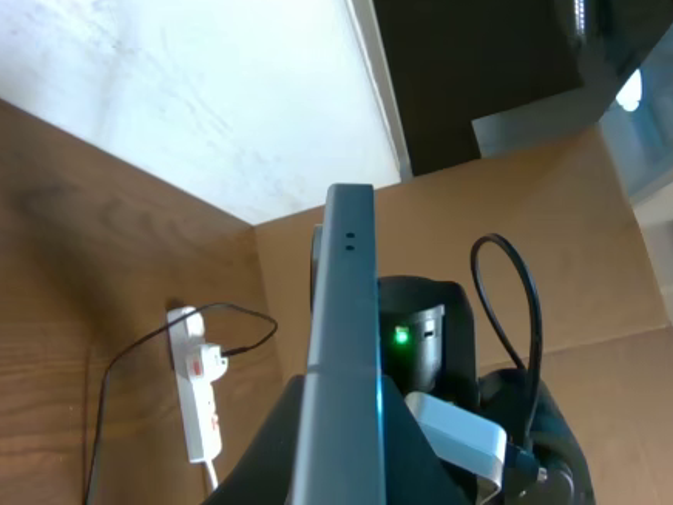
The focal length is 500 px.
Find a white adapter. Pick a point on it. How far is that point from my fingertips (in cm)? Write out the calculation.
Where the fingertips would meet: at (331, 405), depth ≈ 9.5 cm
White adapter: at (199, 360), depth ≈ 66.8 cm
Forward = object depth - fingertip depth = 66.8 - 9.5 = 57.3 cm
Right of the fingertips ≈ -18.1 cm
Down from the fingertips ≈ 14.3 cm
Distance = √(forward² + right² + down²) = √(57.3² + (-18.1)² + 14.3²) = 61.8 cm
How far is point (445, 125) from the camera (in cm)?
87.6
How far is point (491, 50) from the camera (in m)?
0.71
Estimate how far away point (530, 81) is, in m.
0.81
